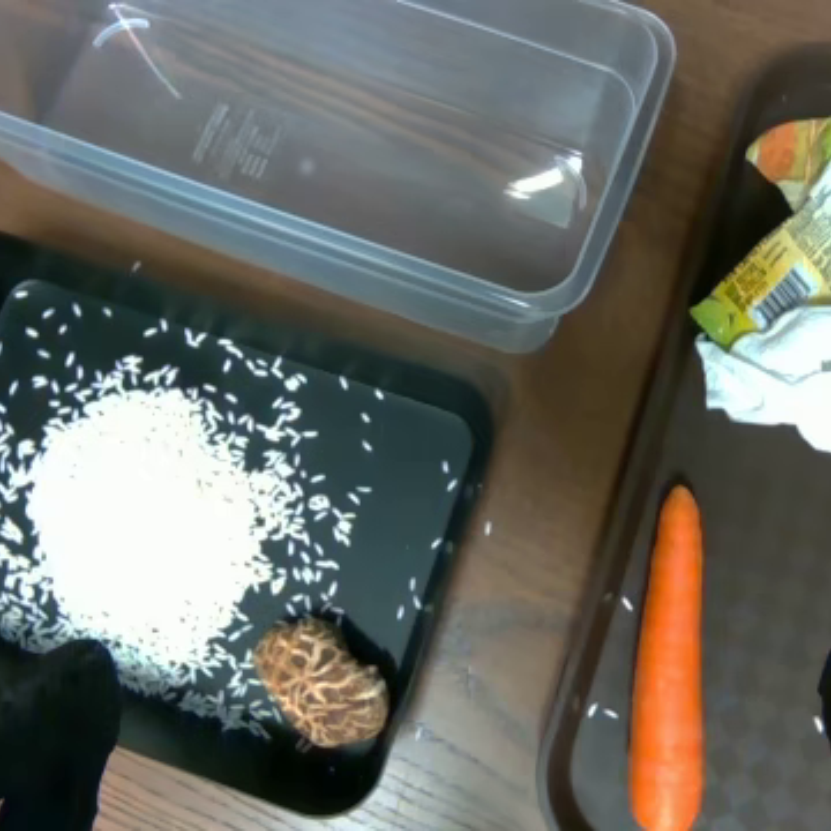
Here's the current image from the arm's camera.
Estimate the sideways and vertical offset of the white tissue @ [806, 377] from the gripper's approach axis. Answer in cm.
Right 14.4 centimeters; down 5.6 centimeters.

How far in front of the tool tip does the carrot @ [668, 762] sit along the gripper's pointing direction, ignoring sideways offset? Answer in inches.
5.4 inches.

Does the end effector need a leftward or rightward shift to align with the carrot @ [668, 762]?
Right.

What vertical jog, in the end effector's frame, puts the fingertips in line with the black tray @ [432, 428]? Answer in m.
Down 0.089 meters.

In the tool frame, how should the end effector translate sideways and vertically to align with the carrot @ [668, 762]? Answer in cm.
Right 7.7 centimeters; down 18.4 centimeters.

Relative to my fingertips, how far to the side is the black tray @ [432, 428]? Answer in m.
Left 0.021 meters.

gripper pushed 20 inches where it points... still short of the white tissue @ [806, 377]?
No.

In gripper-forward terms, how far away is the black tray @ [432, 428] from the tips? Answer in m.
0.246 meters.

